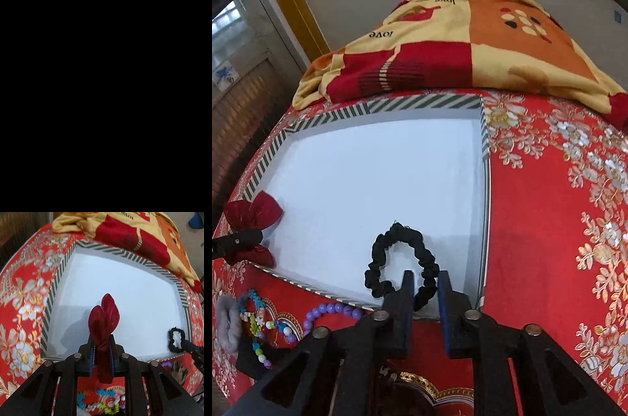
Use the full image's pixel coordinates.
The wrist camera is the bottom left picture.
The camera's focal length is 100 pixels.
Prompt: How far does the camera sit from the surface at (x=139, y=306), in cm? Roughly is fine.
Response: approximately 19 cm

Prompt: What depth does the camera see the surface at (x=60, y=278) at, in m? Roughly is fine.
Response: approximately 0.14 m

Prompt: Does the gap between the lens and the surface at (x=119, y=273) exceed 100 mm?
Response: yes

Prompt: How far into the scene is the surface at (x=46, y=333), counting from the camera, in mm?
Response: approximately 111 mm

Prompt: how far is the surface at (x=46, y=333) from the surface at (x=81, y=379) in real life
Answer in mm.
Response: approximately 86 mm

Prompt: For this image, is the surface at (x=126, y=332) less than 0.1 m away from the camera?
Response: no

